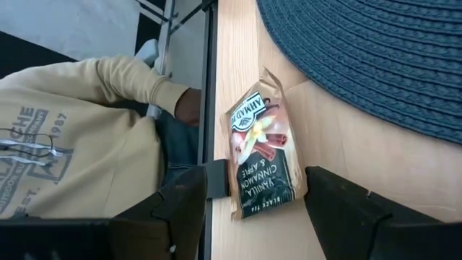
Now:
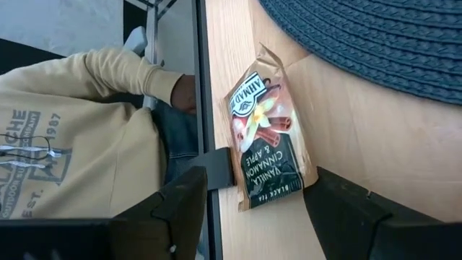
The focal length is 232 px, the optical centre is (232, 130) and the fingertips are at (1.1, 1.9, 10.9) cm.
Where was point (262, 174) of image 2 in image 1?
[256, 186]
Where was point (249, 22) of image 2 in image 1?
[256, 45]
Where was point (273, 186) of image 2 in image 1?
[266, 198]
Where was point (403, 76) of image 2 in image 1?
[388, 107]
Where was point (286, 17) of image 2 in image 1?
[290, 45]
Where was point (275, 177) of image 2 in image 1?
[268, 189]
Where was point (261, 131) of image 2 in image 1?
[258, 146]
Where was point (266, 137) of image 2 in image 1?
[262, 151]
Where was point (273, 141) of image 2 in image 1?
[269, 156]
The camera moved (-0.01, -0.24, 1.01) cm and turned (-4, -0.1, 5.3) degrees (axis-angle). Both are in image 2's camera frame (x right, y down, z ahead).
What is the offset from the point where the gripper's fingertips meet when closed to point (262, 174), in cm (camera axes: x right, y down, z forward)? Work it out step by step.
In image 1: (256, 186)
Lens distortion: small
With the camera's turn undone = (256, 186) rotated by (4, 0.1, -5.3) degrees = (260, 167)
Disparity in y = 167 - 174 = -7 px, too small to triangulate
Depth ≈ 11.2 cm
Right of the camera = (x - centre x) × depth / focal length = (262 - 232) × 11.2 / 232 = 1.4 cm
Down from the camera = (y - centre y) × depth / focal length = (174 - 130) × 11.2 / 232 = 2.1 cm
From the fingertips = (right, down, depth) - fingertips = (1.4, 2.1, 11.2) - (1.1, 1.9, 10.9) = (0.3, 0.2, 0.3) cm
Is that point where the fingertips would close? yes
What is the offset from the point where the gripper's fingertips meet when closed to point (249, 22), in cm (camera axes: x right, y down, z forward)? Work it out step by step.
In image 1: (256, 45)
Lens distortion: small
With the camera's turn undone = (256, 45) rotated by (4, 0.1, -5.3) degrees = (248, 24)
Disparity in y = 24 - 22 = 2 px, too small to triangulate
Depth ≈ 16.0 cm
Right of the camera ≈ 1.2 cm
Down from the camera ≈ -7.6 cm
From the fingertips = (right, down, depth) - fingertips = (1.2, -7.6, 16.0) - (1.1, 1.9, 10.9) = (0.1, -9.5, 5.1) cm
Is that point where the fingertips would close? no
